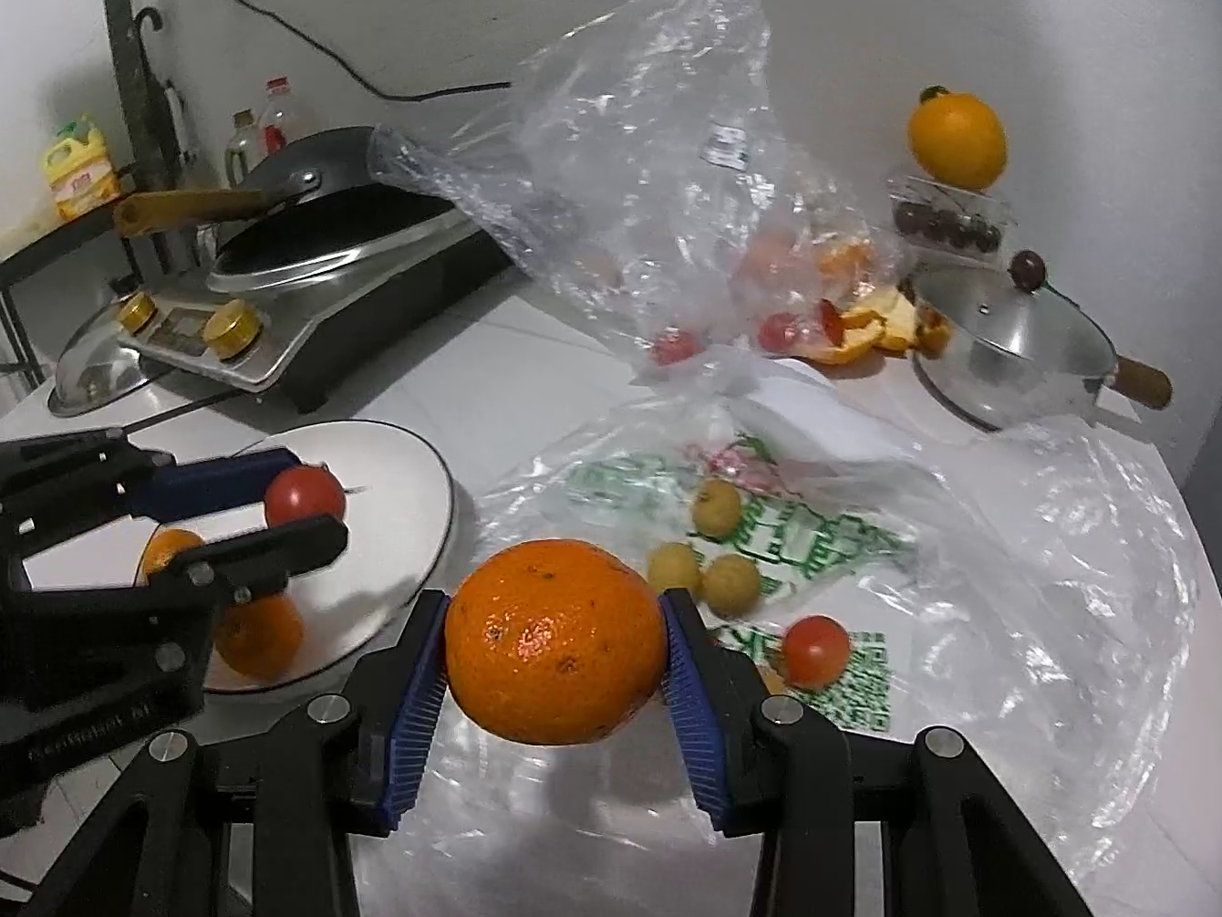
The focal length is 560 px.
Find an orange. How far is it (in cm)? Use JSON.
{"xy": [557, 643], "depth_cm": 9.3}
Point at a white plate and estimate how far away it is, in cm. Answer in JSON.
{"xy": [407, 461], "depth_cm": 28.6}
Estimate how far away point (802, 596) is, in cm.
22.2
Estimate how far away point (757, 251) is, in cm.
33.0
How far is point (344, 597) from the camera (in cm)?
24.1
